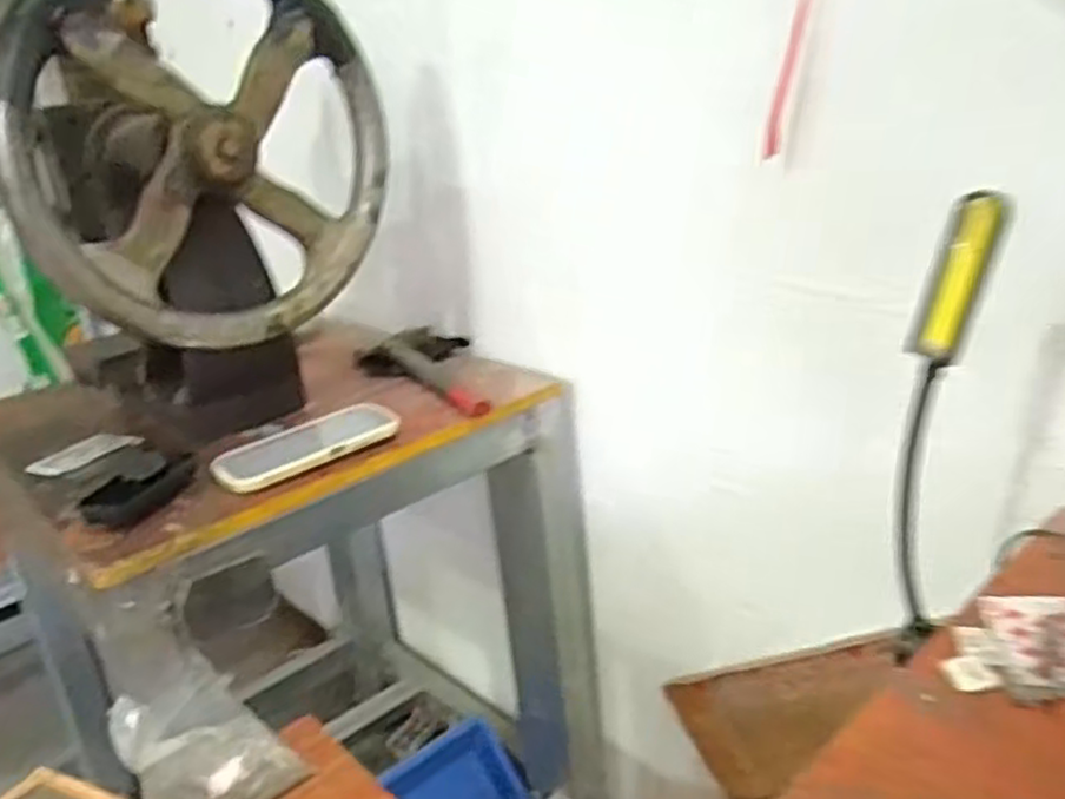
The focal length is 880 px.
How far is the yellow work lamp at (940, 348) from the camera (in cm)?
46.9
